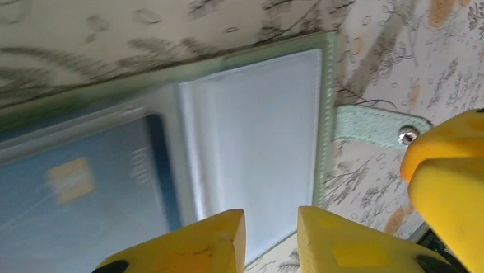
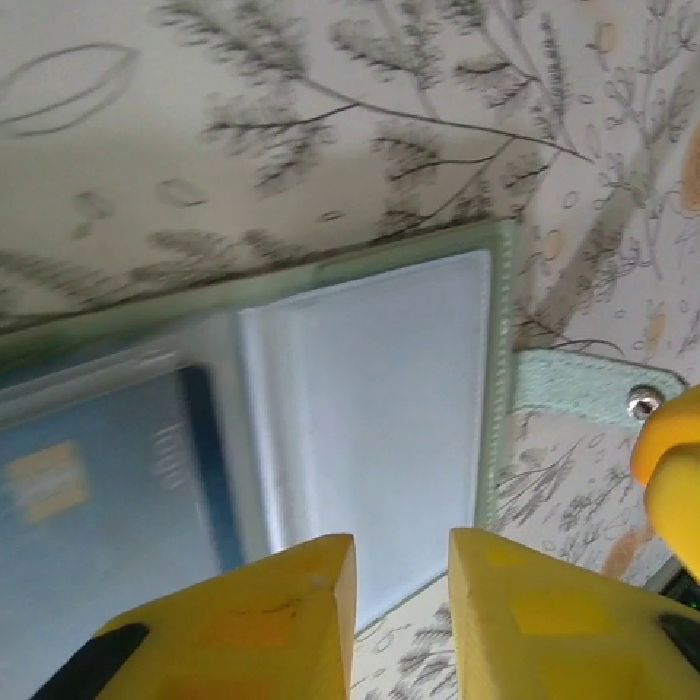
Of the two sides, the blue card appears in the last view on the left.
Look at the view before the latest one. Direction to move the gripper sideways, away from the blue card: right.
